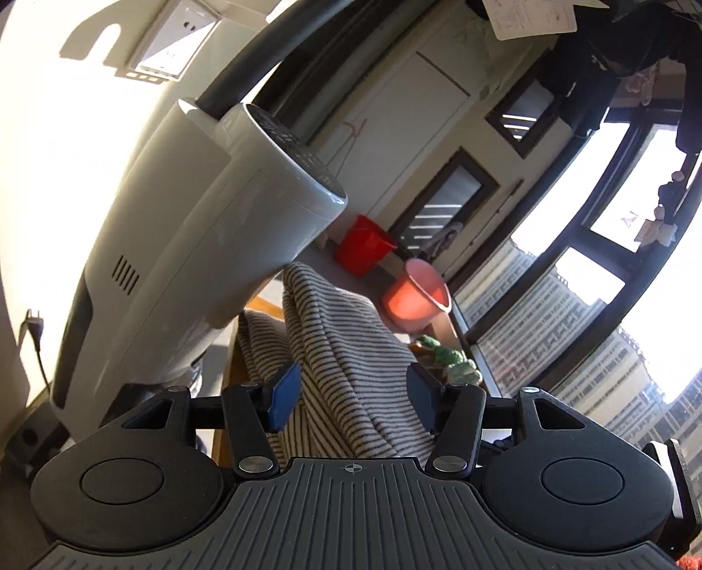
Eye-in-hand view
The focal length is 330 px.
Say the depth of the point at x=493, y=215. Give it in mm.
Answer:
approximately 2354 millimetres
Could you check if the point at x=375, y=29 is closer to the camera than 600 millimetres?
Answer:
no
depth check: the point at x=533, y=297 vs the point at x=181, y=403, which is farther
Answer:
the point at x=533, y=297
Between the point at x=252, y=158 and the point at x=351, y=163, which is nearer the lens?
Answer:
the point at x=252, y=158
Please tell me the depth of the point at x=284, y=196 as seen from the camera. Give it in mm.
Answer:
approximately 204 millimetres
